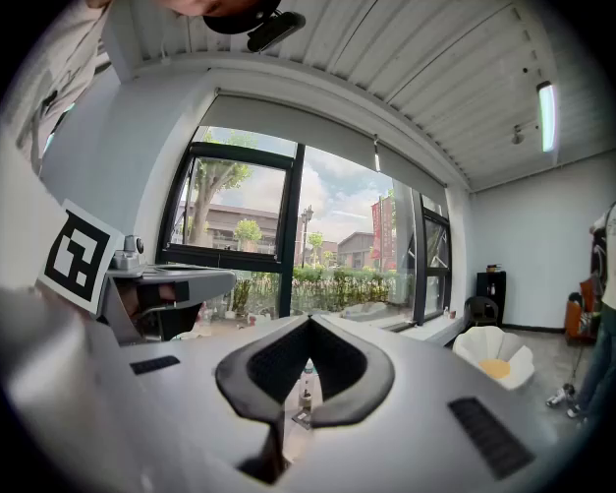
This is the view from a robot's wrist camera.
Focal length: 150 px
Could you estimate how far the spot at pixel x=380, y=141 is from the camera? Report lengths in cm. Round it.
142 cm
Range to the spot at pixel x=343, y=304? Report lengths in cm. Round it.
133 cm
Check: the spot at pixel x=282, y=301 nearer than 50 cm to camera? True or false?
false
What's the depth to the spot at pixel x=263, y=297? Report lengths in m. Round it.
1.14 m
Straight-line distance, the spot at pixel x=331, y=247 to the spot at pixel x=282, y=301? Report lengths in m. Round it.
0.61 m
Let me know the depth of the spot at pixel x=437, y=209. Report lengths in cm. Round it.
186 cm
